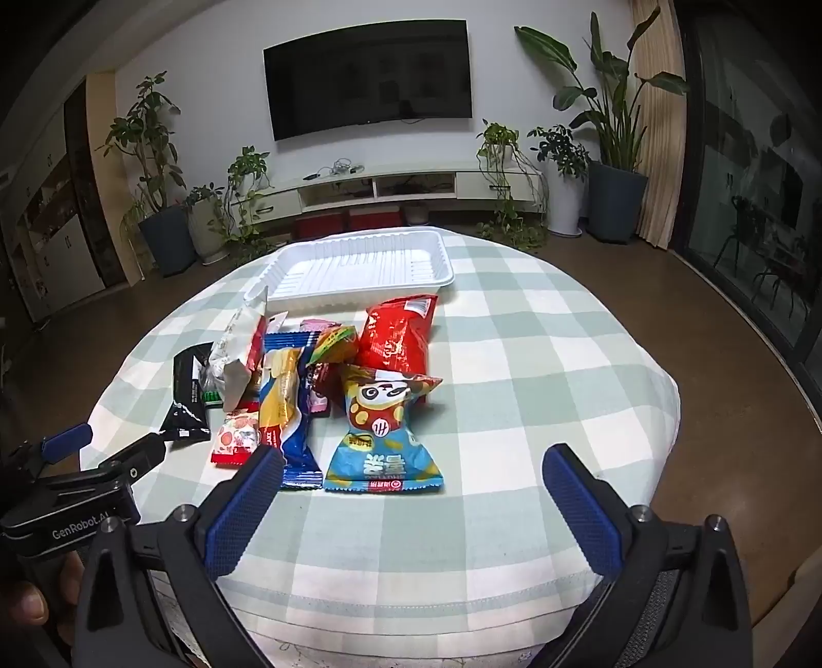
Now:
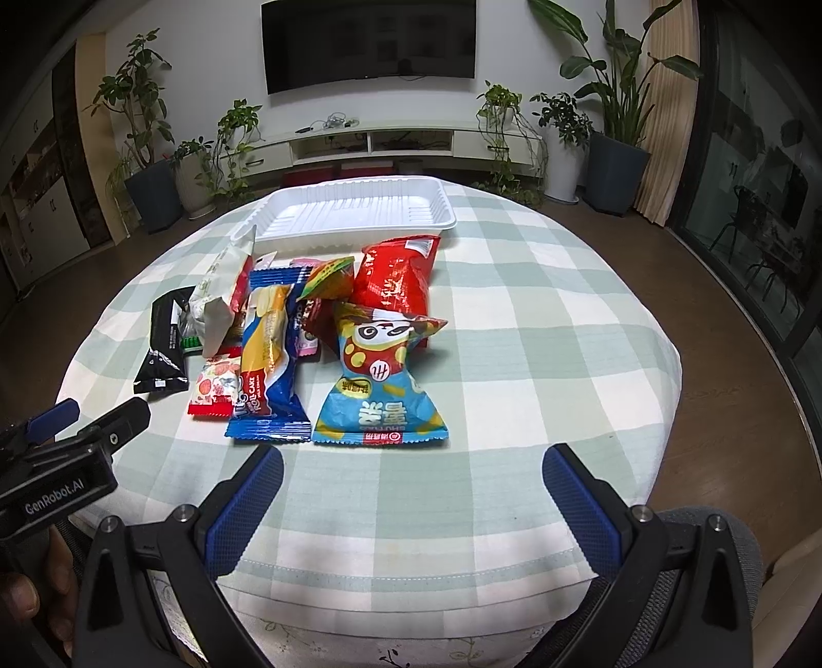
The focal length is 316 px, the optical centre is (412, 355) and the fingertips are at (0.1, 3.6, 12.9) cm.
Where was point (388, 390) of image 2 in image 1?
[388, 444]
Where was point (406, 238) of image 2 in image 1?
[405, 298]
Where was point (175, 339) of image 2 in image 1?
[197, 393]
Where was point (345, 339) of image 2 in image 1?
[350, 399]
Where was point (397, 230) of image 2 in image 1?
[399, 289]
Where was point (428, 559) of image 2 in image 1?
[426, 590]
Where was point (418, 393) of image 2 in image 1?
[416, 446]
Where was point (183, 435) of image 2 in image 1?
[207, 481]
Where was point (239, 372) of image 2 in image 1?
[257, 426]
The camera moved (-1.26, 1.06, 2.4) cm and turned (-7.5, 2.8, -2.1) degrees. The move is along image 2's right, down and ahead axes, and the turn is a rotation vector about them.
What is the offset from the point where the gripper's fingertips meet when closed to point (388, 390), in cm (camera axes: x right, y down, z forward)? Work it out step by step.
Same point in image 1: (388, 444)
Lens distortion: too large to triangulate
Depth by eye ≈ 17.4 cm
Right of the camera = (x - centre x) × depth / focal length = (388 - 412) × 17.4 / 316 = -1.3 cm
Down from the camera = (y - centre y) × depth / focal length = (390 - 355) × 17.4 / 316 = 1.9 cm
Offset = (right, down, depth) - fingertips = (-1.3, 1.9, 17.4) - (0.1, 3.6, 12.9) = (-1.4, -1.7, 4.5) cm
Is that point where the fingertips would close? no
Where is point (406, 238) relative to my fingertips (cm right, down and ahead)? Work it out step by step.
Same point in image 1: (405, 298)
Lens distortion: too large to triangulate
Depth by eye ≈ 27.3 cm
Right of the camera ≈ -0.5 cm
Down from the camera ≈ -10.7 cm
Offset = (right, down, depth) - fingertips = (-0.5, -10.7, 27.3) - (0.1, 3.6, 12.9) = (-0.6, -14.3, 14.4) cm
Is that point where the fingertips would close? no
